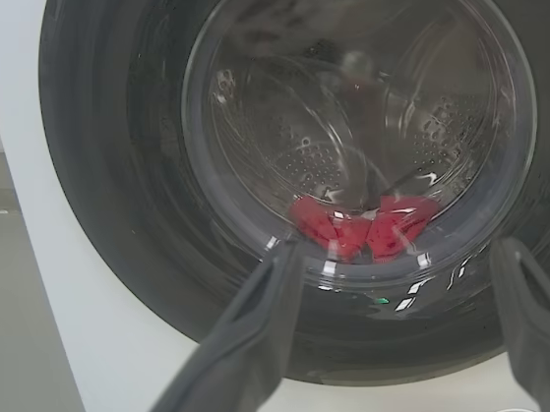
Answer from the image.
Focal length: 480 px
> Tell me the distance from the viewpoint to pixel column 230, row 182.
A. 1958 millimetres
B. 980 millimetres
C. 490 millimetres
C.
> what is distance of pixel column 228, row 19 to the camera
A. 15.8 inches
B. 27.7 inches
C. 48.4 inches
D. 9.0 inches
A.
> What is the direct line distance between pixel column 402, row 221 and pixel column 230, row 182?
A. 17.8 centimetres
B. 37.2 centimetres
A.
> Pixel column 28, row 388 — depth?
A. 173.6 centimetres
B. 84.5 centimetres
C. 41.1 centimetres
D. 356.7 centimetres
B.
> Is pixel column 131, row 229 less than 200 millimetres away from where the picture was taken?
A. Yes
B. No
B.
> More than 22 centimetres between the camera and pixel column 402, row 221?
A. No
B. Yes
B.
